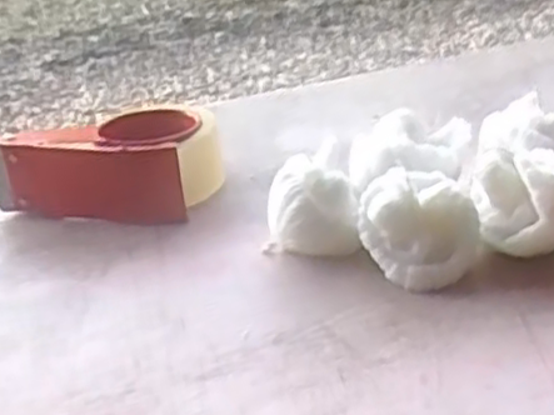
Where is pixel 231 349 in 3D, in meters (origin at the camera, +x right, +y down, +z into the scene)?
(-0.025, 0.080, 0.486)

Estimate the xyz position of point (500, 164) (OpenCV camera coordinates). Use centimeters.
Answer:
(13.4, -2.6, 51.0)

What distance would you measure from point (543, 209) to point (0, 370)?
0.323 metres

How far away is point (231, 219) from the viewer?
0.620 m

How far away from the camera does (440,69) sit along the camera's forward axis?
799 millimetres

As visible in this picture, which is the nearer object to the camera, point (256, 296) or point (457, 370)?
point (457, 370)

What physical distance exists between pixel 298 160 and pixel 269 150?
0.575ft

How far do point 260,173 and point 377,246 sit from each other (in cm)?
19.7

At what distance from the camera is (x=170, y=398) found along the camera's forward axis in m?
0.456

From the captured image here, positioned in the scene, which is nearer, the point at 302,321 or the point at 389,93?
the point at 302,321

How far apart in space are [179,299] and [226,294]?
0.098ft

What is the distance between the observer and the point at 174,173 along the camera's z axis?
2.061 feet

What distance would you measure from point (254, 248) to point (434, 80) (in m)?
0.301

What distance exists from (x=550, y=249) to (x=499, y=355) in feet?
0.314

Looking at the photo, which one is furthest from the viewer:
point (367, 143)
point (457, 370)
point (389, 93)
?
point (389, 93)

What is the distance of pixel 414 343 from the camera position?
0.474 metres

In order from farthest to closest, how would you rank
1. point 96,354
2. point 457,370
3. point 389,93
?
point 389,93
point 96,354
point 457,370

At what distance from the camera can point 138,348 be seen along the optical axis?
498 millimetres

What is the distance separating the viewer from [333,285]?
0.532 m

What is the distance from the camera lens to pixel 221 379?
466 mm

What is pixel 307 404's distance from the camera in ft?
1.431

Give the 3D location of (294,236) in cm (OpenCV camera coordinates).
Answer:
(1.1, 1.9, 54.2)
